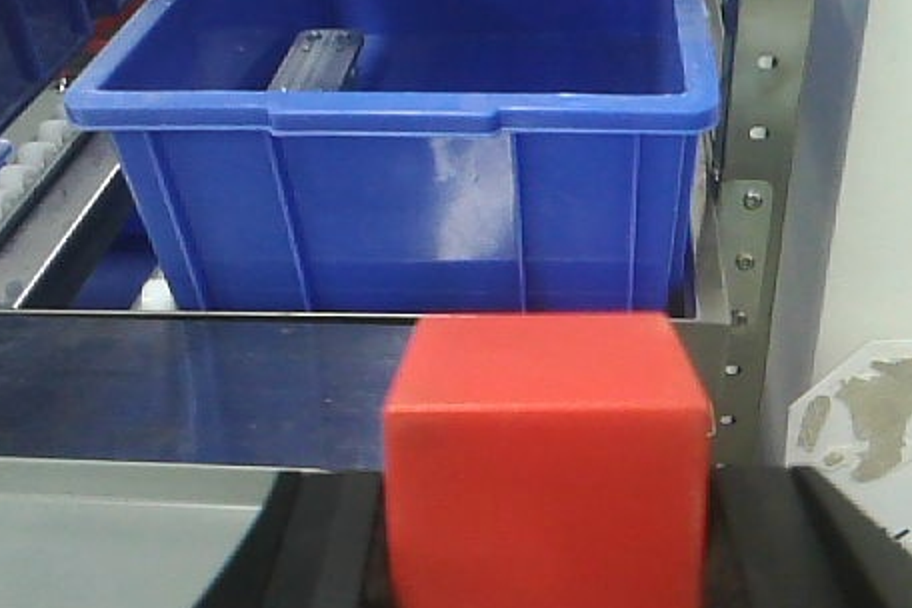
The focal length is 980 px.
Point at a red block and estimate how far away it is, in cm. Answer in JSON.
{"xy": [547, 437], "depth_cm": 10.5}
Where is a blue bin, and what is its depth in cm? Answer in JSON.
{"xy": [501, 161], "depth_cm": 54.4}
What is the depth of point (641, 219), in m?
0.569
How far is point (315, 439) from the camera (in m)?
0.497
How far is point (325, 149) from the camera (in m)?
0.543
